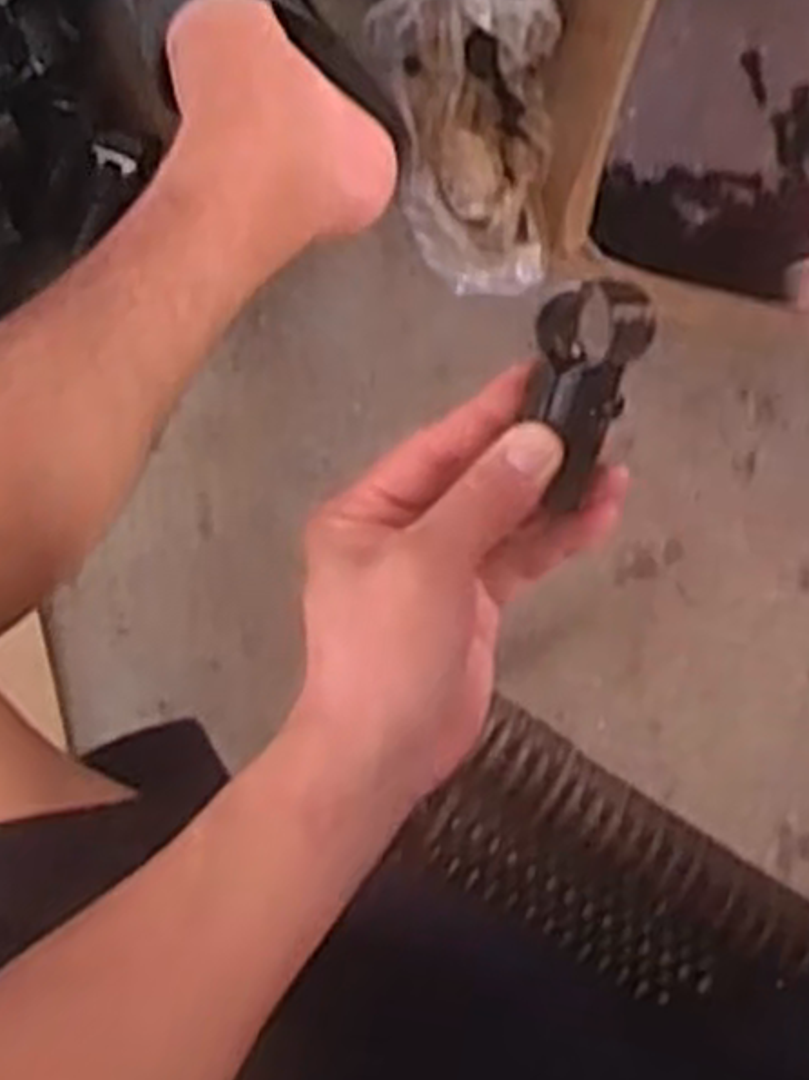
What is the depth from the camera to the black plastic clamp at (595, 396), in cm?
51.1
